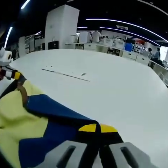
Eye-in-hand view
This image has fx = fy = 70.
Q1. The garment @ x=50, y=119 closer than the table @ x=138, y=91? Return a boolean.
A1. True

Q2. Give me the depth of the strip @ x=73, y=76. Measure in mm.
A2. Roughly 278 mm from the viewpoint.

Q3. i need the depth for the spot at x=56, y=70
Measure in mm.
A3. The depth is 333 mm.

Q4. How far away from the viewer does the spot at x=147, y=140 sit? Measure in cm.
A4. 7.3 cm from the camera.

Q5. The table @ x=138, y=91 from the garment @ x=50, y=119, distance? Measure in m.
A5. That's roughly 0.278 m.

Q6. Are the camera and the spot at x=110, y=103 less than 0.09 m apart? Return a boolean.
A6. False

